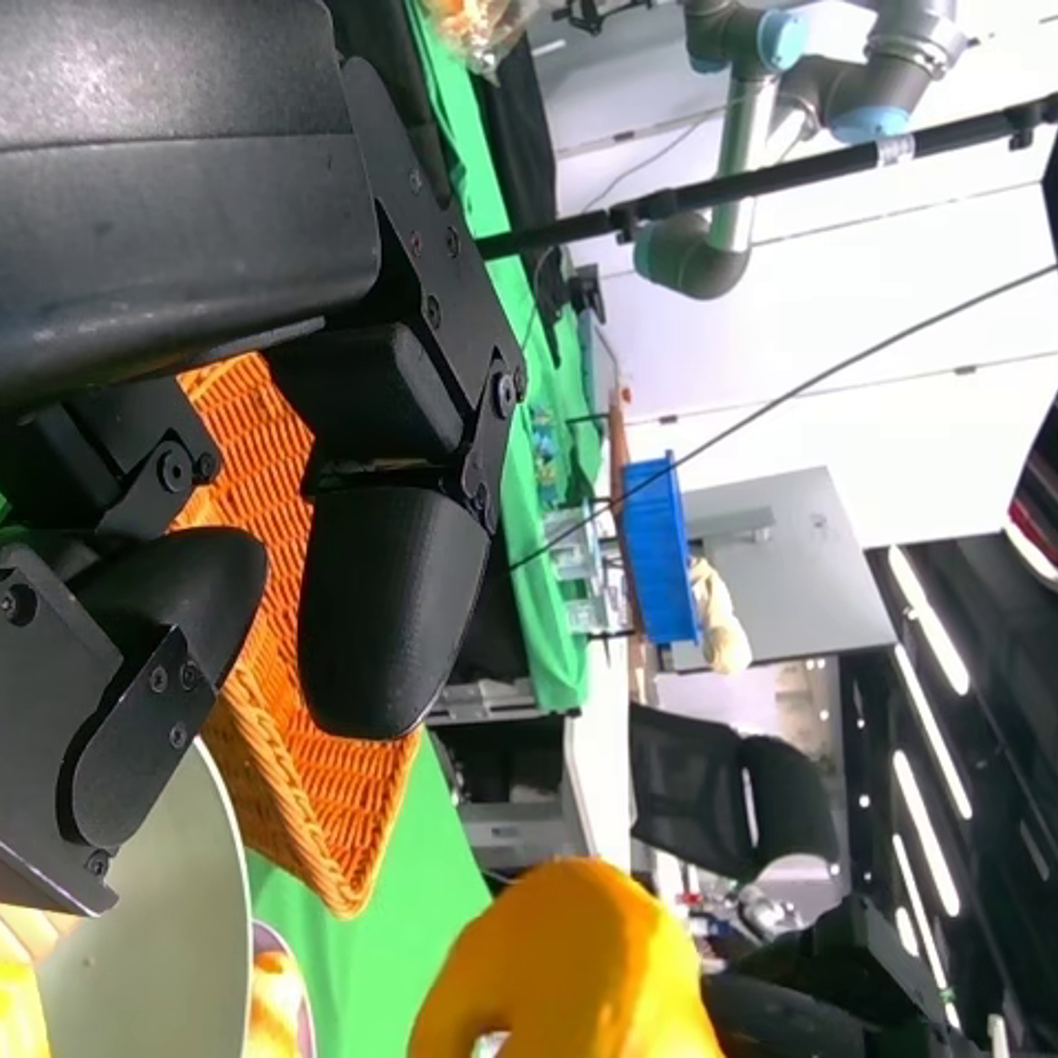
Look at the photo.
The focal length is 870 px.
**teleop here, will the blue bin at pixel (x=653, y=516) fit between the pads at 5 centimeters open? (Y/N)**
N

